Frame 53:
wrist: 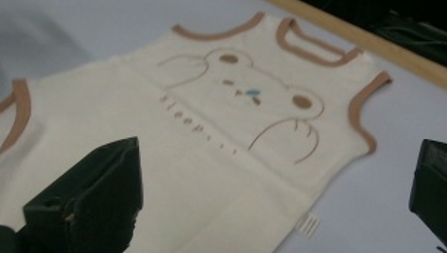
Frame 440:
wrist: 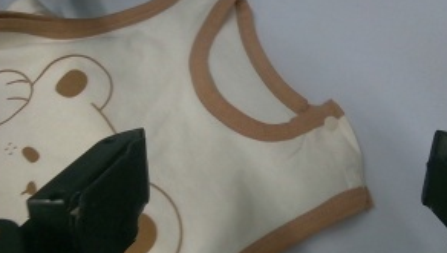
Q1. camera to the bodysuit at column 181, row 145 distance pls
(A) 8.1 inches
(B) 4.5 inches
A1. A

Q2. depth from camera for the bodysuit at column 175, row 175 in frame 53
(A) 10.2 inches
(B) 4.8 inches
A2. A

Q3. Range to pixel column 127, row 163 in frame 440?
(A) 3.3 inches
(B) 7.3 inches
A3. A

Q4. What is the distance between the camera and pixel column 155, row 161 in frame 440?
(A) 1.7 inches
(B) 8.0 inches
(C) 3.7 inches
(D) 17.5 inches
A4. B

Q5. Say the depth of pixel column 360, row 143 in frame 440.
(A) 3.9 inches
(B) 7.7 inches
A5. B

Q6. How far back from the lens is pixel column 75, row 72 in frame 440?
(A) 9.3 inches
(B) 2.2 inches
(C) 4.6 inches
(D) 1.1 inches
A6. A

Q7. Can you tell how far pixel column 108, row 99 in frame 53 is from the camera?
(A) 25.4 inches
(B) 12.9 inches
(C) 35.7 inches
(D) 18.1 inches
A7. B

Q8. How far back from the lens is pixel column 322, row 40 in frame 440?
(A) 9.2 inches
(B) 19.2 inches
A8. A

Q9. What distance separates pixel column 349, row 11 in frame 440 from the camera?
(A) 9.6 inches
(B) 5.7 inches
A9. A

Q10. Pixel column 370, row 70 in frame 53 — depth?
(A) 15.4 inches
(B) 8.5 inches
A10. A

